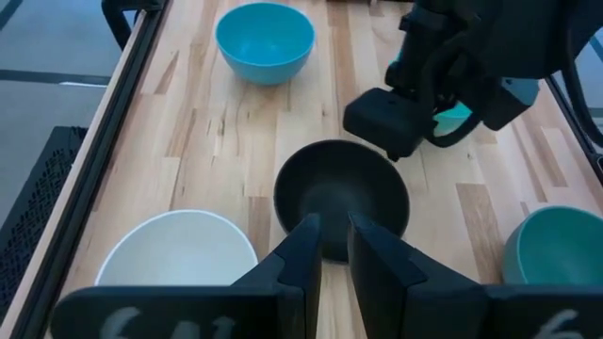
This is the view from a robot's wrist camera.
Prompt: Estimate depth: the surface at [125, 72]. Use mm. No need to be exact. Number only.
Response: 485

Prompt: Which one's further back, the surface at [535, 273] or the surface at [191, 115]?
Response: surface at [191, 115]

Prompt: is the surface at [154, 261] nearer to camera compared to the surface at [364, 101]
Response: No.

Prompt: What's the depth of the surface at [164, 64] in this frame, in mm? No need to be exact. Number only.
Response: 517

Prompt: What distance separates the surface at [464, 78] from the camera, in mm? No need to be exact. Number only.
Response: 240

Prompt: Estimate how far the surface at [364, 101] lies from the surface at [125, 72] in the physical scene. Use mm. No need to be exact. Number only.
Response: 427

Prompt: How far is the surface at [154, 261] from the surface at [535, 273], in mm? No need to be exact. Number only.
Response: 454

